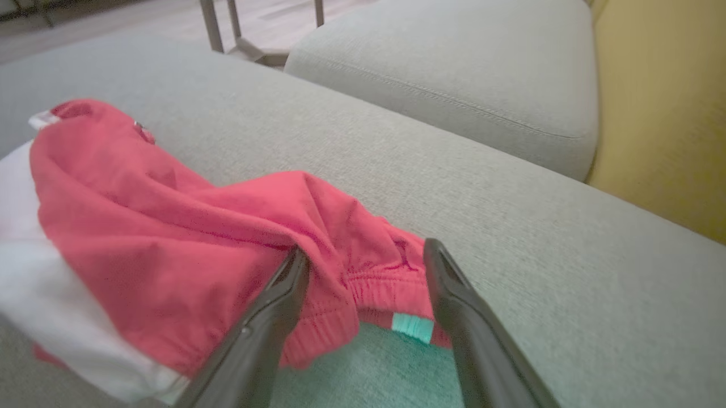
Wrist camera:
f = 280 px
Q1. What distance is the point at (155, 54) from the camera at?
1. 1107 mm
2. 628 mm
3. 356 mm
4. 1952 mm
A1. 3

Q2. What distance is the point at (393, 215) from the camera at?
1. 371 mm
2. 194 mm
3. 1362 mm
4. 711 mm
A2. 2

Q3. What distance is the point at (626, 71) from the camera at?
1. 841 mm
2. 455 mm
A3. 2

Q4. What distance is the point at (310, 22) from the camera at?
1. 1546 mm
2. 753 mm
A4. 1

